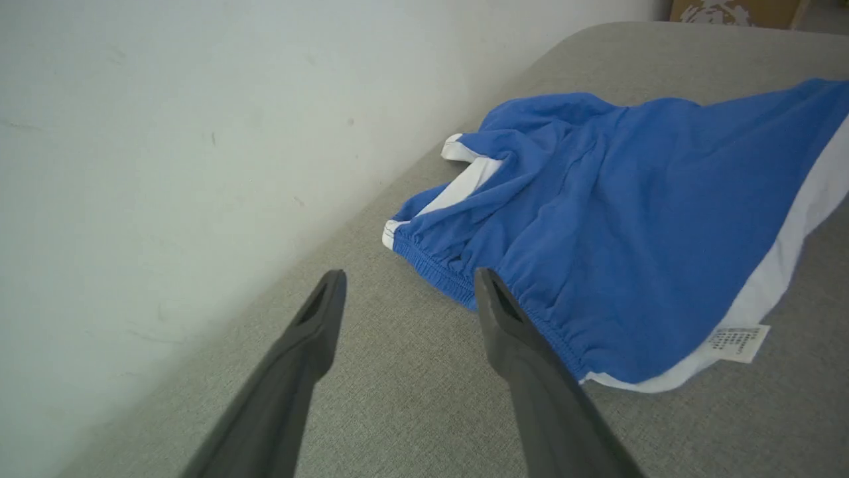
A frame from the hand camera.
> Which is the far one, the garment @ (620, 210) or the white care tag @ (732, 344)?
garment
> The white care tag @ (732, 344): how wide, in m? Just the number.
0.019
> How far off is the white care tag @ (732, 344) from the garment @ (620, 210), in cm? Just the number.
10.4
